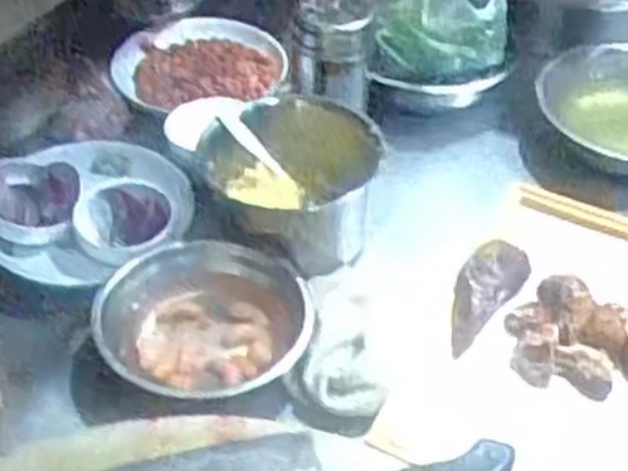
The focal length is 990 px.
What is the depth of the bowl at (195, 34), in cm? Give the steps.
Edges: (110, 78), (283, 47)
Actual span: about 18.8 cm
Span in pixels = sqrt((283 - 110)^2 + (78 - 47)^2) = 176 px
Distance = focal length * actual span / span in pixels = 990 * 18.8 / 176 = 105.8 cm
